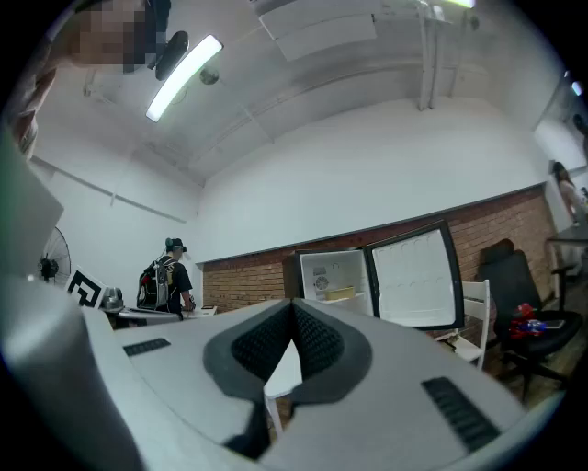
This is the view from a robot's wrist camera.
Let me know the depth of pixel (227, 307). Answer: About 1.64 m.
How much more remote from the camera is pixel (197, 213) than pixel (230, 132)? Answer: Pixel (197, 213) sits 0.58 m further back.
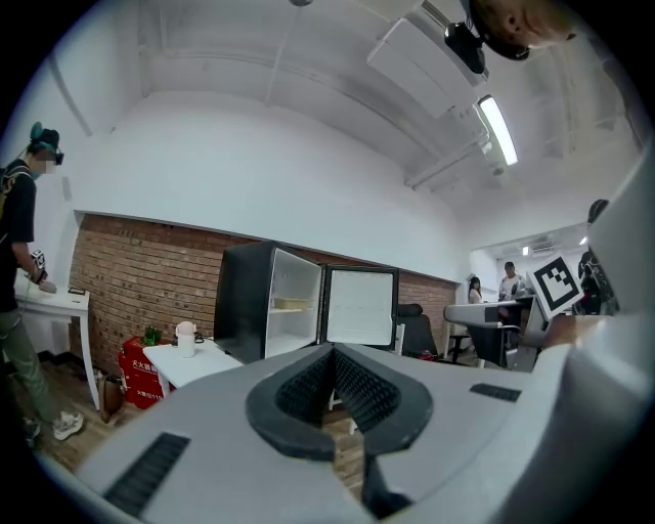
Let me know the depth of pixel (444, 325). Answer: About 2.23 m.
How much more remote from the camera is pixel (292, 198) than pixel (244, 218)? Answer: Pixel (292, 198) sits 0.19 m further back.
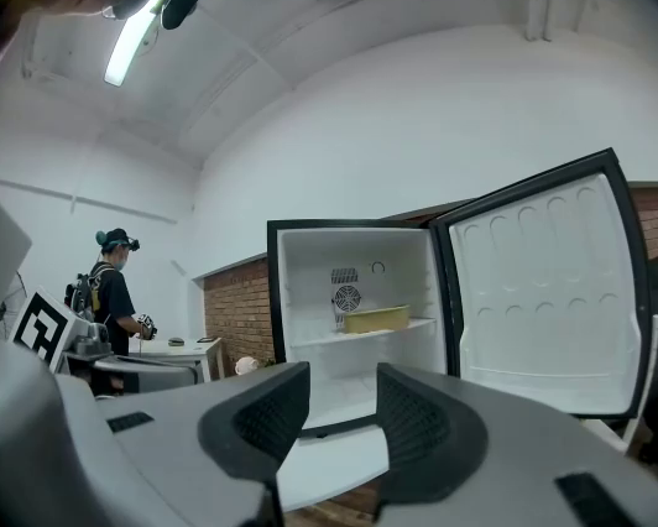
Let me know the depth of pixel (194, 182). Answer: About 2.24 m.
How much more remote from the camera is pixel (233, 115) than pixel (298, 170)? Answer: Pixel (233, 115) sits 0.47 m further back.
